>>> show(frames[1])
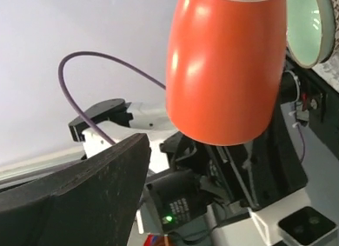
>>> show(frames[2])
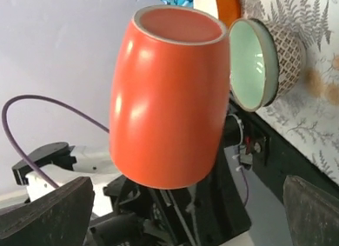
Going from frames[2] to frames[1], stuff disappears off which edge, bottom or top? top
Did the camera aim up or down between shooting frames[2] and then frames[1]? down
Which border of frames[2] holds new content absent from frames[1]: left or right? right
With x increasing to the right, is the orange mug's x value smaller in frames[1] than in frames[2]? no
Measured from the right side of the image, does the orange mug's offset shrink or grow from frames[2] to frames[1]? shrink
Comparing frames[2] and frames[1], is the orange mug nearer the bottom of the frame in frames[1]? no
